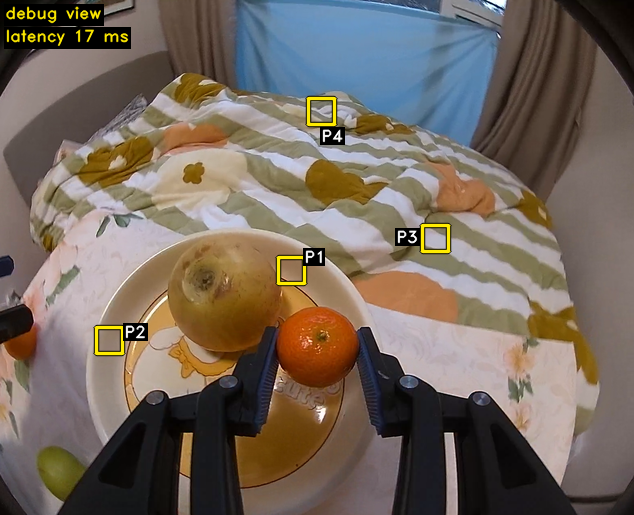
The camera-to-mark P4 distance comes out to 32.7 inches.
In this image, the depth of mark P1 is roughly 7.1 inches.
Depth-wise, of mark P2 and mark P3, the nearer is mark P2.
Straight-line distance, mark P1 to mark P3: 17.2 inches.
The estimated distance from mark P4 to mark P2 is 37.4 inches.
